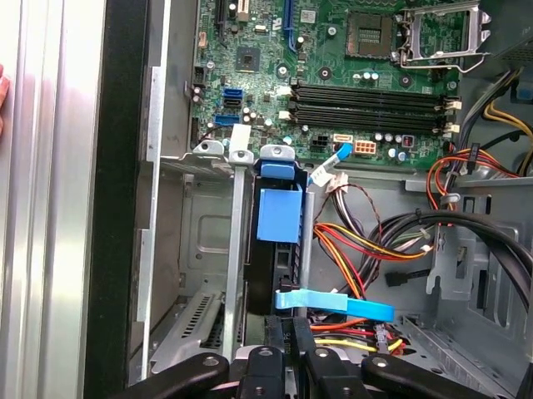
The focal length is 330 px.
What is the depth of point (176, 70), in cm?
25.0
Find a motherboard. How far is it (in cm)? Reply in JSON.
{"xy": [306, 71], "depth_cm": 30.0}
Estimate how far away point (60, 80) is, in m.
0.316
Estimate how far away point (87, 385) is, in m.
0.149
